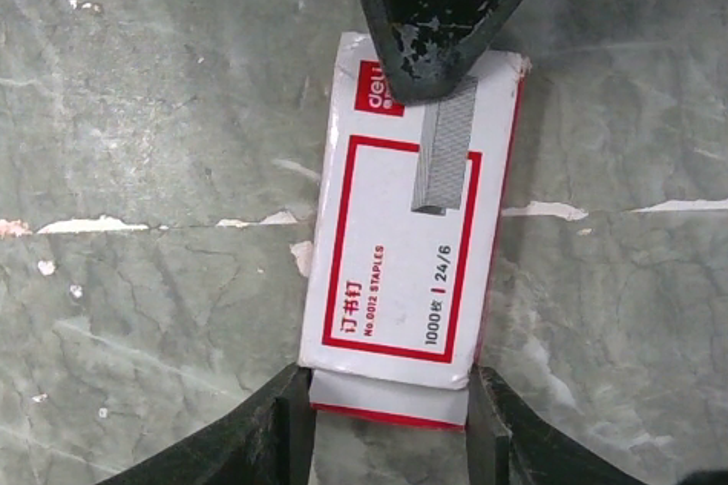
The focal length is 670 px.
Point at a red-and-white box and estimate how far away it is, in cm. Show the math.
Pixel: (416, 157)
Edges: (377, 420), (426, 104)
Size in pixels = √((426 - 377)² + (420 - 104)²) = 320 px
Actual size ≈ 6.7 cm
Distance from the camera = focal length · actual size / size in pixels = 670 · 6.7 / 320 = 14.0 cm
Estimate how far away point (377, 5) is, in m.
0.116
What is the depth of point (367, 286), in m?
0.136
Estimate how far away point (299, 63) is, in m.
0.147
